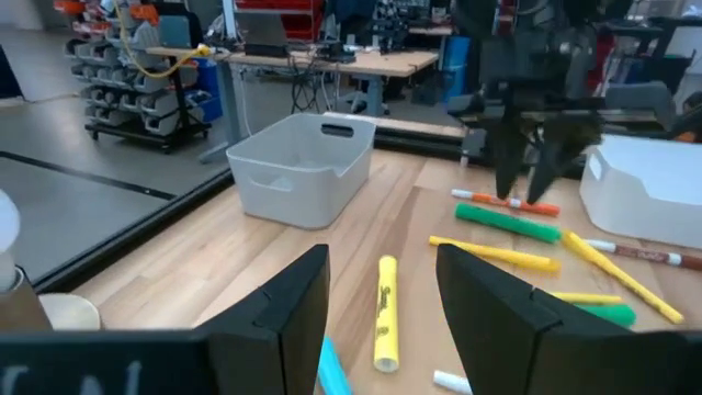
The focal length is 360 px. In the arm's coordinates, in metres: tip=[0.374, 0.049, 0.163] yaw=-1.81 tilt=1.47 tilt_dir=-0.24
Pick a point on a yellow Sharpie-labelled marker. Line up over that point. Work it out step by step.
Yellow Sharpie-labelled marker: at (588, 296)
Spot straight below the gripper: below the image
Offset right in the image ≈ 0.210 m
Offset up in the image ≈ 0.162 m
Image right, in the arm's axes = (cos(yaw), sin(yaw)) = (cos(-1.81), sin(-1.81)) = (-0.237, -0.972)
Image up, in the arm's axes = (-sin(yaw), cos(yaw)) = (0.972, -0.237)
Move = offset right × image right + offset up × image up = 0.210 × (-0.237, -0.972) + 0.162 × (0.972, -0.237) = (0.108, -0.243) m
New position = tip + move = (0.374, 0.049) + (0.108, -0.243) = (0.482, -0.194) m
Distance to move = √(0.108² + (-0.243)²) = 0.266 m
Lined up before moving (within 0.02 m)? 0.266 ≥ 0.02, so no
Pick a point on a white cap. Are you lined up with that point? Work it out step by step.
White cap: at (444, 377)
Spot straight below the gripper: below the image
Offset right in the image ≈ 0.062 m
Offset up in the image ≈ 0.084 m
Image right, in the arm's axes = (cos(yaw), sin(yaw)) = (cos(-1.81), sin(-1.81)) = (-0.237, -0.972)
Image up, in the arm's axes = (-sin(yaw), cos(yaw)) = (0.972, -0.237)
Move = offset right × image right + offset up × image up = 0.062 × (-0.237, -0.972) + 0.084 × (0.972, -0.237) = (0.067, -0.080) m
New position = tip + move = (0.374, 0.049) + (0.067, -0.080) = (0.441, -0.031) m
Distance to move = √(0.067² + (-0.080)²) = 0.104 m
Lined up (within 0.02 m)? 0.104 ≥ 0.02, so no
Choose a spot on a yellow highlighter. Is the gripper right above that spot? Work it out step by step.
Yellow highlighter: at (528, 261)
Spot straight below the gripper: below the image
Offset right in the image ≈ 0.176 m
Offset up in the image ≈ 0.214 m
Image right, in the arm's axes = (cos(yaw), sin(yaw)) = (cos(-1.81), sin(-1.81)) = (-0.237, -0.972)
Image up, in the arm's axes = (-sin(yaw), cos(yaw)) = (0.972, -0.237)
Move = offset right × image right + offset up × image up = 0.176 × (-0.237, -0.972) + 0.214 × (0.972, -0.237) = (0.166, -0.222) m
New position = tip + move = (0.374, 0.049) + (0.166, -0.222) = (0.540, -0.173) m
Distance to move = √(0.166² + (-0.222)²) = 0.277 m
Lined up (within 0.02 m)? 0.277 ≥ 0.02, so no
